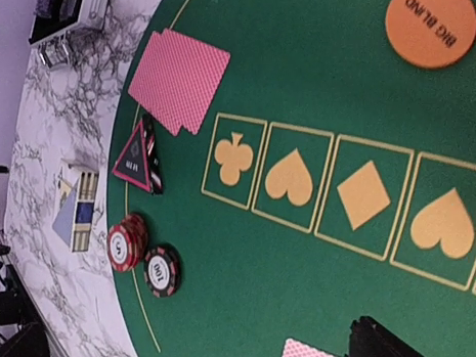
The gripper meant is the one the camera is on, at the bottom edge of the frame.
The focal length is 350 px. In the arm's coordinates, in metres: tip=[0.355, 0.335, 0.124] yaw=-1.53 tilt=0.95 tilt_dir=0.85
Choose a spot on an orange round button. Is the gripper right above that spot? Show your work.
Orange round button: pixel (432, 23)
Where the gripper would land: (344, 285)
Gap right in the picture ≈ 0.063 m
Gap up in the picture ≈ 0.127 m
Picture right, in the arm's axes = (cos(yaw), sin(yaw)) = (cos(-1.53), sin(-1.53)) = (0.041, -0.999)
Picture up, in the arm's axes = (-sin(yaw), cos(yaw)) = (0.999, 0.041)
Move = gap right × picture right + gap up × picture up = 0.063 × (0.041, -0.999) + 0.127 × (0.999, 0.041) = (0.129, -0.058) m
New position = tip + move = (0.355, 0.335) + (0.129, -0.058) = (0.484, 0.277) m
Distance to move = √(0.129² + (-0.058)²) = 0.141 m
Lined up (within 0.02 m)? 0.141 ≥ 0.02, so no
